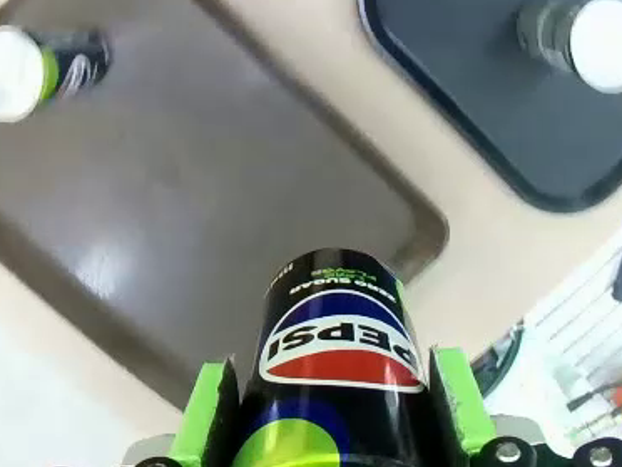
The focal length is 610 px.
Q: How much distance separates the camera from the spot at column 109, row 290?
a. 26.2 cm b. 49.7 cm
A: b
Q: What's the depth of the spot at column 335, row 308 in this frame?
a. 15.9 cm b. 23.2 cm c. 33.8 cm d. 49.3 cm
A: a
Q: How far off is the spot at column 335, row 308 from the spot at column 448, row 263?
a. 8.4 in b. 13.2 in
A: b
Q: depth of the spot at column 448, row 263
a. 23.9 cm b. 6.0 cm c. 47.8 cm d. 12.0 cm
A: c
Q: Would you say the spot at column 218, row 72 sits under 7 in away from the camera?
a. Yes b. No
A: b
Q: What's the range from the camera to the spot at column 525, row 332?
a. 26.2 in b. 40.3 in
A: a
